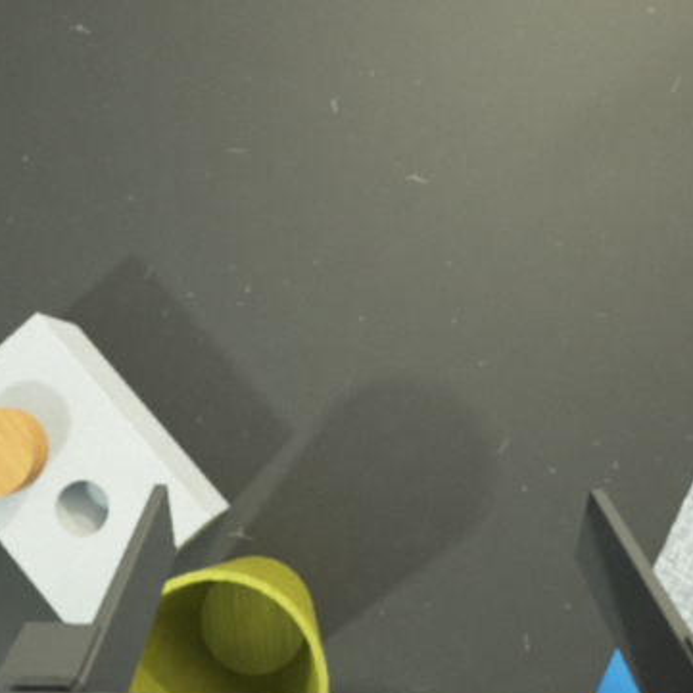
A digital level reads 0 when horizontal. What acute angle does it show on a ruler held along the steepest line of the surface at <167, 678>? around 81°
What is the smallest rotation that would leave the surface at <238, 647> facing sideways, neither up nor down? around 90°
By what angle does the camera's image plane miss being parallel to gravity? around 83°
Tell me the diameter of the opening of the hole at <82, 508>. around 25 mm
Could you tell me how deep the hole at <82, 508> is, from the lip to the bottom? around 11 mm
